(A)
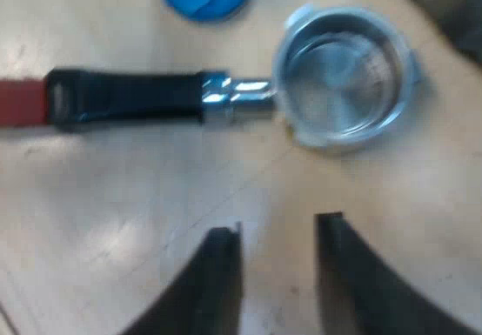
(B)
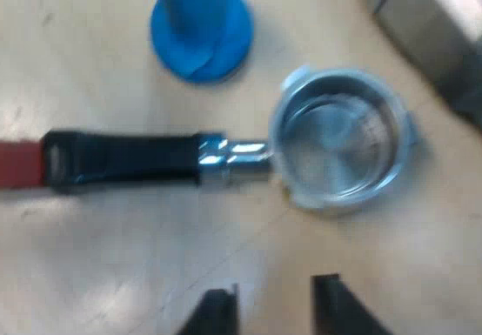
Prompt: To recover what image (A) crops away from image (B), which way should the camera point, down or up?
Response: up

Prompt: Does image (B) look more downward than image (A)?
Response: no

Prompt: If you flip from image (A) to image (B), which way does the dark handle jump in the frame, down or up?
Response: down

